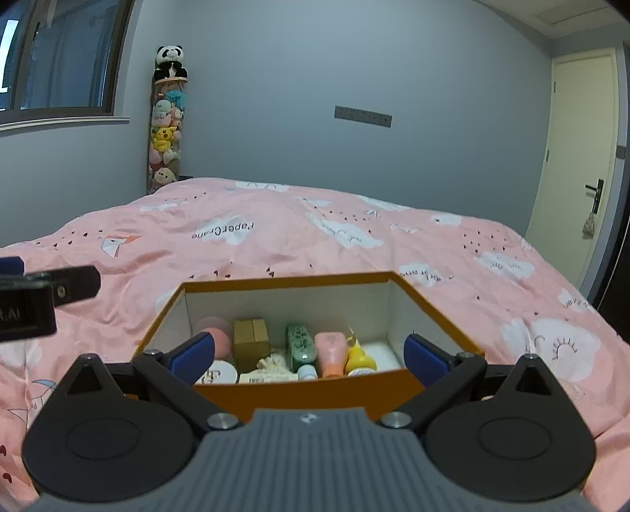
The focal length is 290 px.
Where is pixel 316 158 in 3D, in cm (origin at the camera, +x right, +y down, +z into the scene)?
(5.2, -79.3, 210.7)

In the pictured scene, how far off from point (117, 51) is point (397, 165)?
227.2 centimetres

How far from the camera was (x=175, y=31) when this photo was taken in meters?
1.683

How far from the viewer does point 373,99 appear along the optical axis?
6.238 feet

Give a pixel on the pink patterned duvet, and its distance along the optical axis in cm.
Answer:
(275, 244), 67.3 cm

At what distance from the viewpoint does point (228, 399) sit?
183mm

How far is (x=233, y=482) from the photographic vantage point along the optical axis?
36 millimetres

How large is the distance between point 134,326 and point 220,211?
48.3 centimetres

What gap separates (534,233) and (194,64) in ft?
10.440

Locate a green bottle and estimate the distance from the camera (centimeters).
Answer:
(301, 344), 35.9 centimeters

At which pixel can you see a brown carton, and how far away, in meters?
(251, 342), 0.340 meters

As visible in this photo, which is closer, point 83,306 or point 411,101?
point 83,306

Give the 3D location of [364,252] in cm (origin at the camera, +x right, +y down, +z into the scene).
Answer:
(14.5, -3.4, 76.7)

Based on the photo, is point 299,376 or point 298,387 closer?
point 298,387

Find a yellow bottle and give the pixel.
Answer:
(359, 359)

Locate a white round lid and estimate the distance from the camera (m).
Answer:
(218, 374), 0.317 m

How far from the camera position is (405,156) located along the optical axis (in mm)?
2048

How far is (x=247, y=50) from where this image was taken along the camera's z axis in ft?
5.841

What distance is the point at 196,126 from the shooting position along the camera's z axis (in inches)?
80.08

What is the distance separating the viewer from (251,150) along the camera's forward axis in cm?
210.6

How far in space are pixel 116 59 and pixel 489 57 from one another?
2837 mm

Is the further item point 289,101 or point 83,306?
point 289,101

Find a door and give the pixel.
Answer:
[579, 157]
